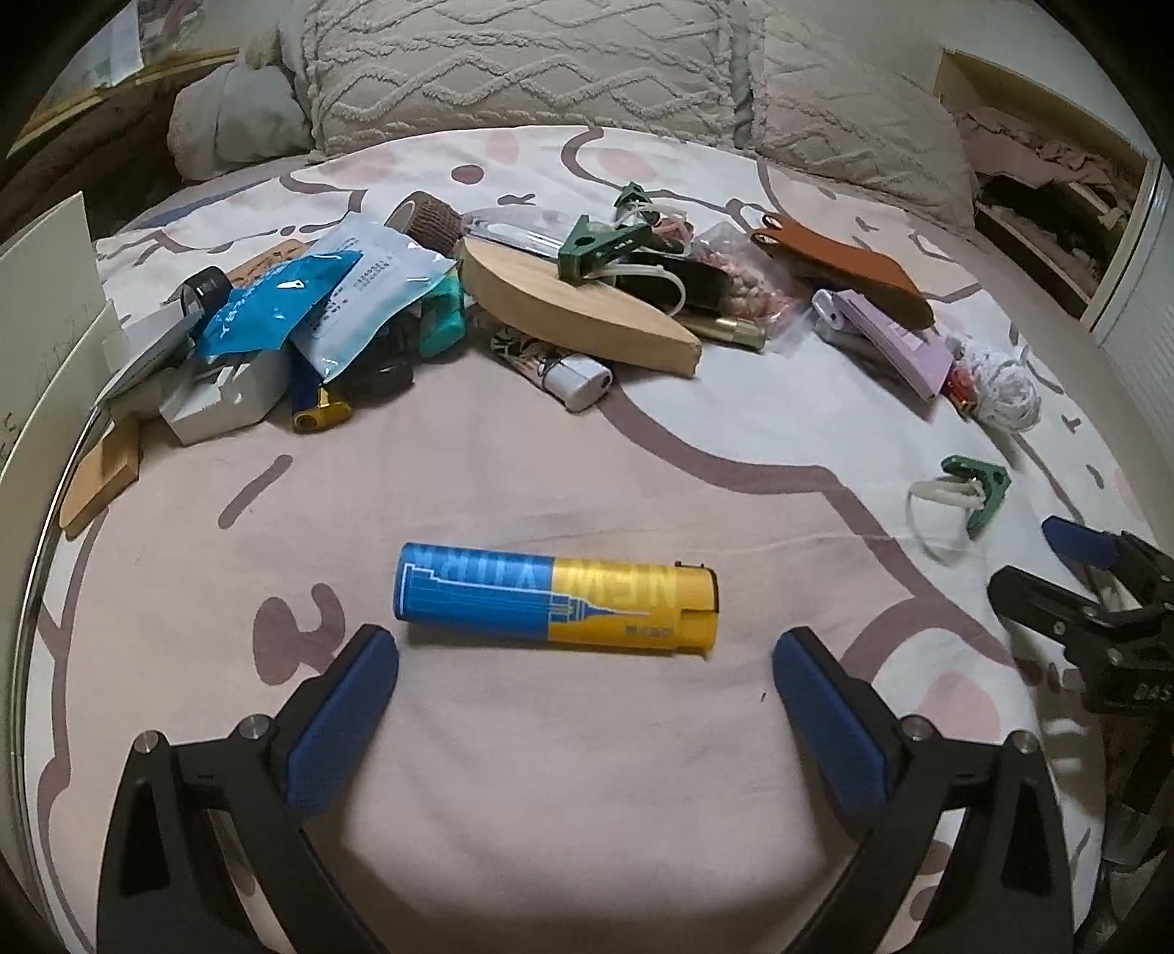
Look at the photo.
Of the blue packet at (258, 316) and the brown leather pouch, which one is farther from the camera?
The brown leather pouch.
Does a 3 cm opening suffice to grasp the blue-and-yellow lighter at (486, 591) across its width? (yes/no)
Yes.
